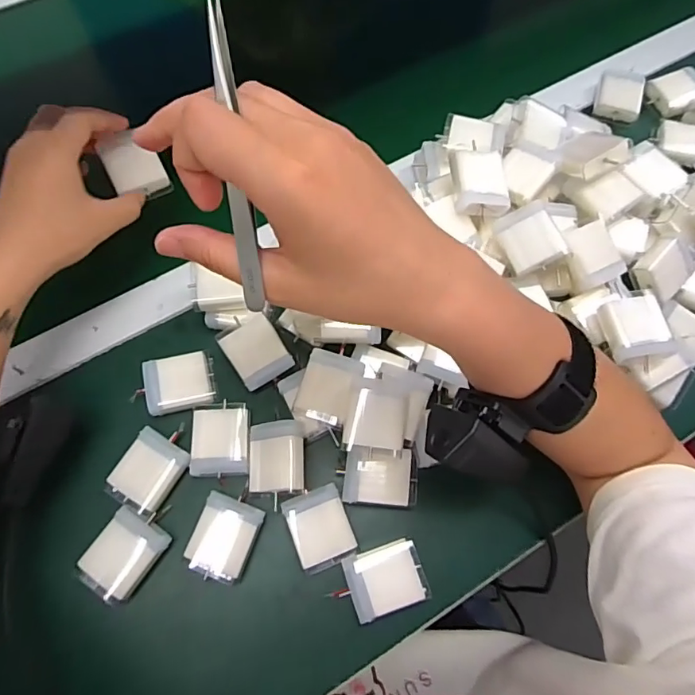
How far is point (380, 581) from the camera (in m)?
0.34
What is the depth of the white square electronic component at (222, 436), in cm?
37.6
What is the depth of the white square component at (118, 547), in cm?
34.7
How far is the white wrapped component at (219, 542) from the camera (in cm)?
35.2
